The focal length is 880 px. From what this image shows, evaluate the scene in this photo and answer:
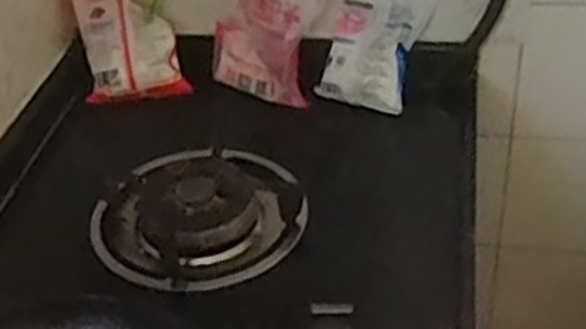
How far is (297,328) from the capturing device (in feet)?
3.016

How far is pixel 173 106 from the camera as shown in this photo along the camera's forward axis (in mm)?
1292

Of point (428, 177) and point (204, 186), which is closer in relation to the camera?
point (204, 186)

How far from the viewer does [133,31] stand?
1.272 m

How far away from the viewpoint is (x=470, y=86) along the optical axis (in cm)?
129.0

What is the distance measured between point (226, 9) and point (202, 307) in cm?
54.5

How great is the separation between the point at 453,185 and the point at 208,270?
487mm

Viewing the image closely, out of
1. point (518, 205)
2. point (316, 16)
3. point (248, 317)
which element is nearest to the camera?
point (248, 317)

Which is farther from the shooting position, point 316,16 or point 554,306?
point 554,306

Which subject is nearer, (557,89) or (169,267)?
(169,267)

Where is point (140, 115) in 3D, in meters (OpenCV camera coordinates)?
(-0.224, -0.072, 1.289)

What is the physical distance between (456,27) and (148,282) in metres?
0.602

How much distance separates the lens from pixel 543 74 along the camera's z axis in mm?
1303

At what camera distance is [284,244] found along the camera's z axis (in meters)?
0.981

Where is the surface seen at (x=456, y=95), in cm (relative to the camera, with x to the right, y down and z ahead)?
(23.6, -10.0, 128.5)

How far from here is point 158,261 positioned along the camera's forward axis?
92.6 centimetres

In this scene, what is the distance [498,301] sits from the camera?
150.2 centimetres

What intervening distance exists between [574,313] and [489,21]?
1.806ft

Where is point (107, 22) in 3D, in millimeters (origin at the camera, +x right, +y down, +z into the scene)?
(-269, -205, 1260)

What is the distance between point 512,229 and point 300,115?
0.420 metres

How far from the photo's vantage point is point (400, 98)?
1205 millimetres

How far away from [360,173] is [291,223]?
0.348m

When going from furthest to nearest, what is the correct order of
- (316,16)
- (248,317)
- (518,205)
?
1. (518,205)
2. (316,16)
3. (248,317)
